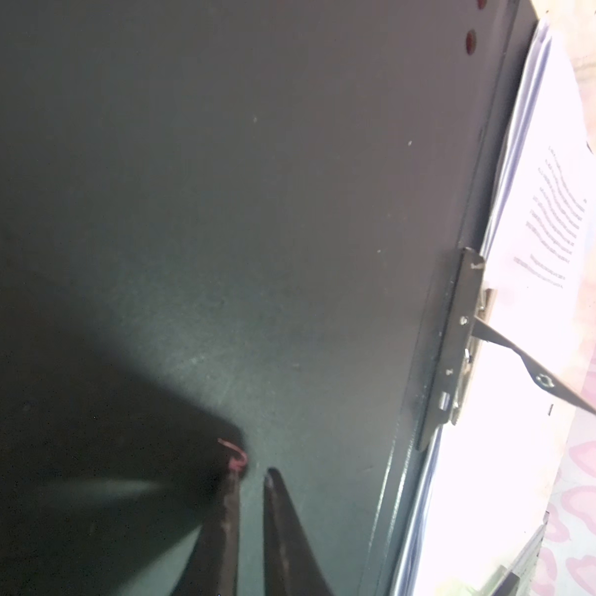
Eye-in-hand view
In the gripper frame, the vertical correction needed to align with the top sheet @ [548, 206] is 4.2 centimeters up.
The side-to-side move that centers the gripper on the top sheet @ [548, 206] is 18.8 centimeters right.
Moving straight along its axis, the tool tip reaches the level of the top sheet @ [548, 206] after 14.6 centimeters.
